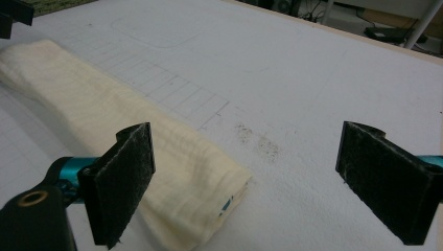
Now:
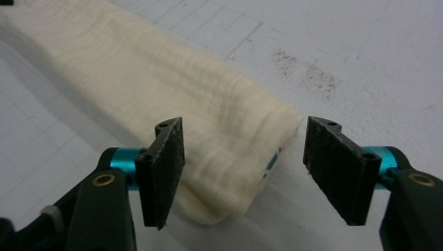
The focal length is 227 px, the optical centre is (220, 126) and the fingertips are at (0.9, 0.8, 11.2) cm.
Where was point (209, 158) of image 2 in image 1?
[184, 202]
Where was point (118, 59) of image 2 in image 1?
[118, 124]
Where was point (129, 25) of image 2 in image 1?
[129, 101]
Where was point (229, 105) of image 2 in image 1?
[200, 165]
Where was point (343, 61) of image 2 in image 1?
[285, 134]
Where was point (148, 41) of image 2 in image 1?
[143, 113]
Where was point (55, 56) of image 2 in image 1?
[72, 121]
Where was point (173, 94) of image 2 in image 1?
[160, 155]
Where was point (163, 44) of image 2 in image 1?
[155, 117]
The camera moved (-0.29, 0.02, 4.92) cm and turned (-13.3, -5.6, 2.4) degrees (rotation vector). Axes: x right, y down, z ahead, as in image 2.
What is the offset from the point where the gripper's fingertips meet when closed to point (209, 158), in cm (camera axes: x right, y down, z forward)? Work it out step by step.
Match in image 1: (184, 202)
Lens distortion: small, but the point shifts too little to triangulate reliably
Depth ≈ 9.1 cm
Right of the camera = (x - centre x) × depth / focal length = (209 - 220) × 9.1 / 227 = -0.4 cm
Down from the camera = (y - centre y) × depth / focal length = (158 - 126) × 9.1 / 227 = 1.3 cm
From the fingertips = (right, down, depth) - fingertips = (-0.4, 1.3, 9.1) - (0.9, 0.8, 11.2) = (-1.3, 0.5, -2.1) cm
Between the fingers? yes
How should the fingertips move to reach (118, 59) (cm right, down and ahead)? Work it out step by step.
Match in image 1: (118, 124)
Lens distortion: small
Corrected for the turn = (118, 124) rotated by (13.3, 5.6, -2.4) degrees = (140, 75)
Parallax in x = 140 - 118 = 22 px
Pixels from centre = 140 - 220 = -80 px
Depth = (focal length × move right - pixels from centre × move ahead) / parallax = (227 × (-0.29) - (-80) × 4.92) / 22 = (-65.83 - (-393.6)) / 22 = 327.77 / 22 = 14.9 cm
Right of the camera = (x - centre x) × depth / focal length = (118 - 220) × 14.9 / 227 = -6.7 cm
Down from the camera = (y - centre y) × depth / focal length = (59 - 126) × 14.9 / 227 = -4.4 cm
From the fingertips = (right, down, depth) - fingertips = (-6.7, -4.4, 14.9) - (0.9, 0.8, 11.2) = (-7.6, -5.2, 3.7) cm
Between the fingers? no
